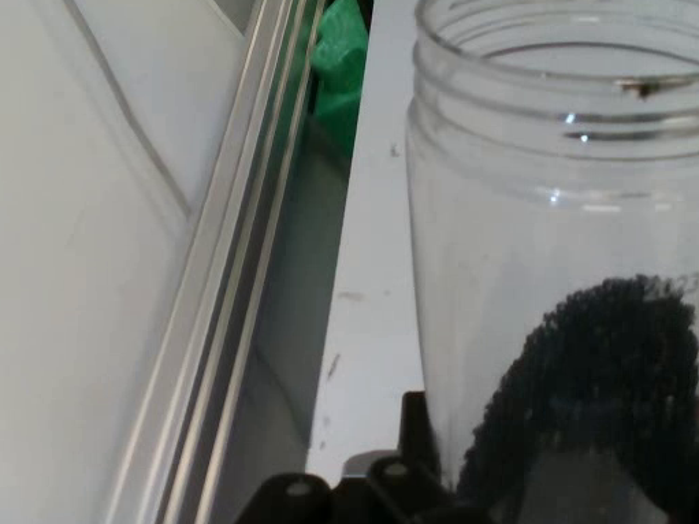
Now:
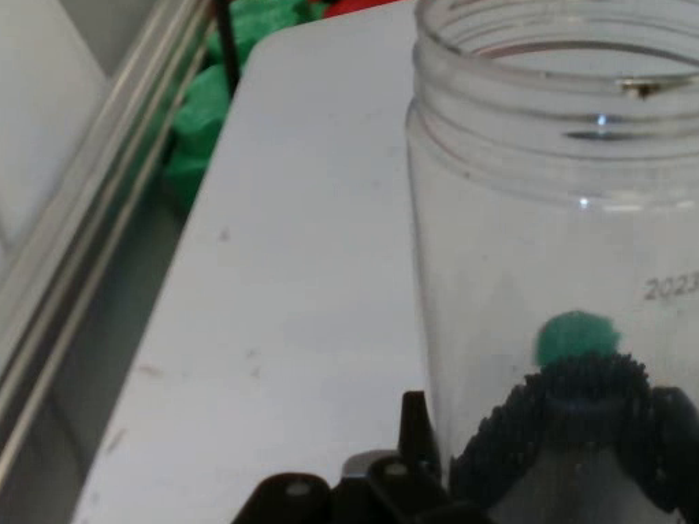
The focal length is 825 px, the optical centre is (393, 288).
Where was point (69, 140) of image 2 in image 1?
[220, 99]
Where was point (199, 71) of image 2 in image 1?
[326, 6]
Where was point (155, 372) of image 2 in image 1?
[355, 297]
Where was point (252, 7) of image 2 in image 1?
out of view
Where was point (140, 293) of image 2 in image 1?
[311, 238]
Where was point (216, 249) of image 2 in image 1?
[388, 168]
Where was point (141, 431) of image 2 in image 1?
[355, 353]
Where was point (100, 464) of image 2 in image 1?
[323, 390]
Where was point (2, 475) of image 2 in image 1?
[229, 419]
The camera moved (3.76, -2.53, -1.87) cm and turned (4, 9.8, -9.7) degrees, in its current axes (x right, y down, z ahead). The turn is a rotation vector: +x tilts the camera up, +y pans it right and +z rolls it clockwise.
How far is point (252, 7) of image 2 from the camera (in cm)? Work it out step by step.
Same point in image 1: out of view, so can't triangulate
Depth by eye: about 101.9 cm
